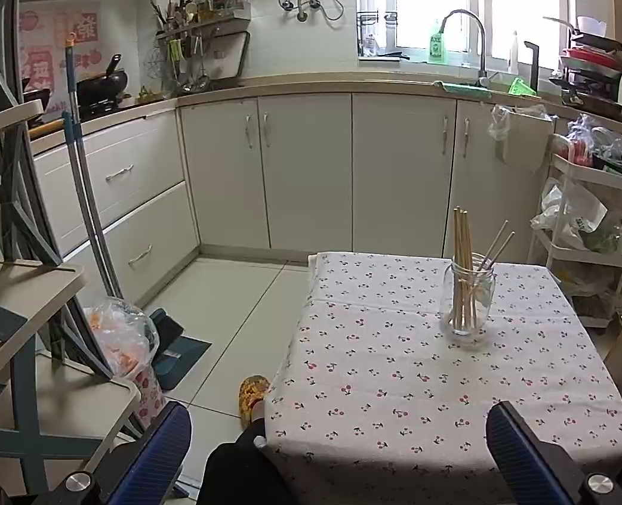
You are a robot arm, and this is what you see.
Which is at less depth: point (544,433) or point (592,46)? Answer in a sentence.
It looks like point (544,433) is nearer.
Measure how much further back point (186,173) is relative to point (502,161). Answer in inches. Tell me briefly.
By about 16.8 inches.
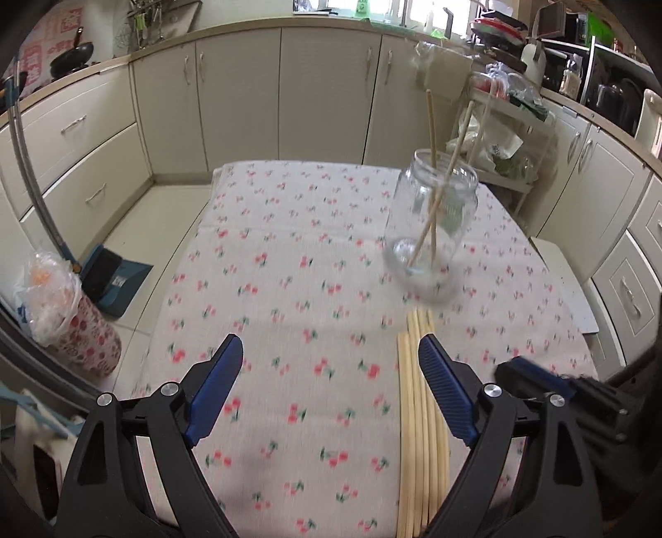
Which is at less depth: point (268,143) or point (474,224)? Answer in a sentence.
It looks like point (474,224) is nearer.
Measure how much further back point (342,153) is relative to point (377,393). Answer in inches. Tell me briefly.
By about 33.4 inches.
